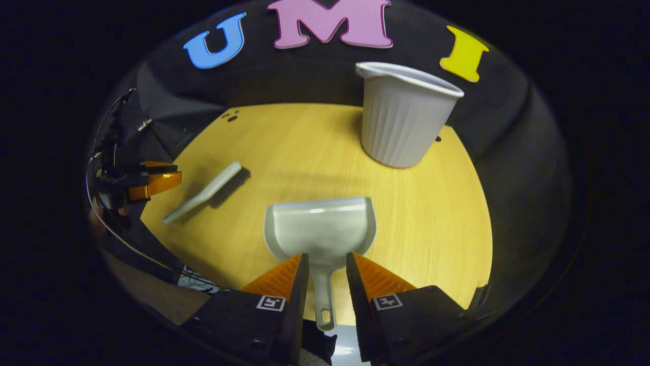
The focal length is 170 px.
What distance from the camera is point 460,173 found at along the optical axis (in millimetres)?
311

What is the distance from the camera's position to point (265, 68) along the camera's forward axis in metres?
0.38

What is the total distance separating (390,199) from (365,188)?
0.179 feet

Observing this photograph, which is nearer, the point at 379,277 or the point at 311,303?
the point at 379,277

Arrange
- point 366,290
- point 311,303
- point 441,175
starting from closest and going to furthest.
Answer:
point 366,290
point 311,303
point 441,175

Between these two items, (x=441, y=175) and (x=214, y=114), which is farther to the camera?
(x=214, y=114)

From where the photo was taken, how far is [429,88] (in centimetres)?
15.1

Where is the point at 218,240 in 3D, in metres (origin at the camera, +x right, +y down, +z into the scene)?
(-0.216, 0.121, 0.258)

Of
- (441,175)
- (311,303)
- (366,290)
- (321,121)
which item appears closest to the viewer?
(366,290)

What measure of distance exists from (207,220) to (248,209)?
11.3cm

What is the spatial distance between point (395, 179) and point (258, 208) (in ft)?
0.93

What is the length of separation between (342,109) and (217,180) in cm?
45.5

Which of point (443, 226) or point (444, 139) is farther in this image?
point (444, 139)

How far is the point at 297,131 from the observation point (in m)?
0.43

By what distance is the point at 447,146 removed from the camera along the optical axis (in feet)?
1.22

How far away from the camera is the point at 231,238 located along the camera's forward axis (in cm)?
26.1

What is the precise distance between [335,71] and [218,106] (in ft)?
1.86

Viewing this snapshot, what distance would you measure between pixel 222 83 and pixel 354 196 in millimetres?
680

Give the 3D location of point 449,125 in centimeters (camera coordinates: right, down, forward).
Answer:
(47.9, -27.1, 44.9)

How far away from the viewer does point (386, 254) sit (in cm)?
23.2

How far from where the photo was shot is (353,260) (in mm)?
132

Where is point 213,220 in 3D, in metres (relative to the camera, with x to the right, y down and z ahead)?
(-0.244, 0.083, 0.284)

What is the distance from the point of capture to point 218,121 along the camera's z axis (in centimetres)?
55.3
